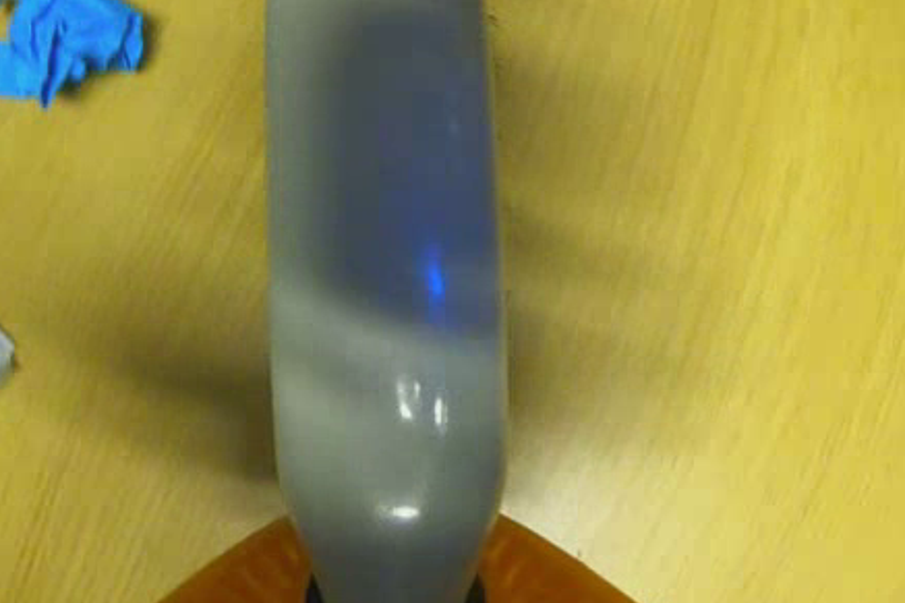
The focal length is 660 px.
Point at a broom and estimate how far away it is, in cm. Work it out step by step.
Pixel: (382, 247)
Edge pixels: (275, 403), (507, 395)
Span in the image = sqrt((507 - 275)**2 + (403 - 395)**2) = 232 px
Real span ~ 3.5 cm
Distance from the camera = focal length * real span / span in the image = 660 * 3.5 / 232 = 10.0 cm
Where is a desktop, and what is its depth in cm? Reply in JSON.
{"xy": [812, 247], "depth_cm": 17.3}
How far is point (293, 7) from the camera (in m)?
0.10
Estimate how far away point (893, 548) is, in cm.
15.3
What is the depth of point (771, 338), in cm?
16.8
